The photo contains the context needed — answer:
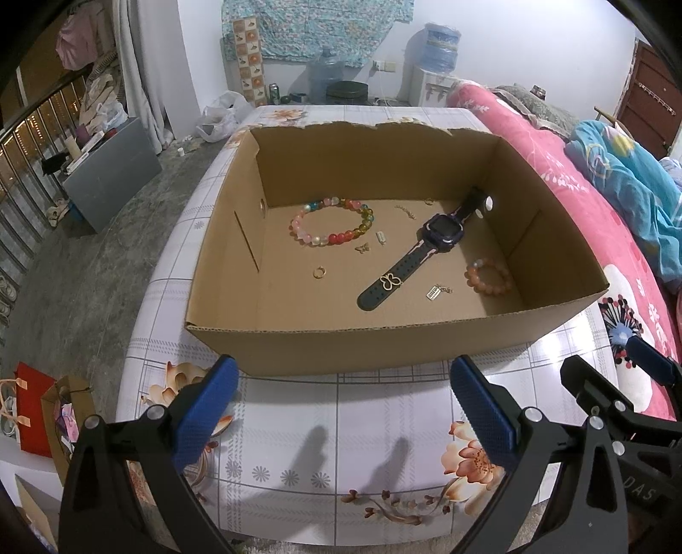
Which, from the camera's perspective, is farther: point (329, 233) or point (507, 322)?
point (329, 233)

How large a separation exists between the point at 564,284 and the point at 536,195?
96 millimetres

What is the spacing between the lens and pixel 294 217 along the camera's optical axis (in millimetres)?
299

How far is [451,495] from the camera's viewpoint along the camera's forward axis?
0.154 meters

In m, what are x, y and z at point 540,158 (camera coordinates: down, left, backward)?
(-0.266, -0.409, -0.375)

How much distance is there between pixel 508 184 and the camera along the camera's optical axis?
0.811ft

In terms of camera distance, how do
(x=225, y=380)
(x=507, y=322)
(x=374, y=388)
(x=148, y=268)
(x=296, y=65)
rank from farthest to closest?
1. (x=296, y=65)
2. (x=148, y=268)
3. (x=374, y=388)
4. (x=507, y=322)
5. (x=225, y=380)

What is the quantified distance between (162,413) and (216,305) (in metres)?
0.094

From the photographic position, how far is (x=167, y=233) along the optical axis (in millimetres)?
934

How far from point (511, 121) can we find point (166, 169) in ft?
5.501

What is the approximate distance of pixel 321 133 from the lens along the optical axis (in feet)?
0.775

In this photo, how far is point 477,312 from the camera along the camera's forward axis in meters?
0.240

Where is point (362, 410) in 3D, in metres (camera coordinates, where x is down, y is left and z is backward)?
(0.101, -0.017, -0.198)

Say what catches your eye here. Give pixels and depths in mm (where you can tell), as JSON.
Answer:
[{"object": "silver rectangular charm", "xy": [433, 293], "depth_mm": 251}, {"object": "gold ring", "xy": [319, 272]}, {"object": "small white clip", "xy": [380, 237], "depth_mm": 288}, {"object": "bench", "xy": [341, 431], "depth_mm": 189}, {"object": "peach-orange bead bracelet", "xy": [488, 277]}, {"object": "black perforated strap", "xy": [431, 247], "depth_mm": 273}]

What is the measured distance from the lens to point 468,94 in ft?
1.884

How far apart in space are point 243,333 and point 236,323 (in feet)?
0.236

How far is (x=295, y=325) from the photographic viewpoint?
0.235m

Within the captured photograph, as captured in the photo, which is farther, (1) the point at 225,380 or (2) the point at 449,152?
(2) the point at 449,152
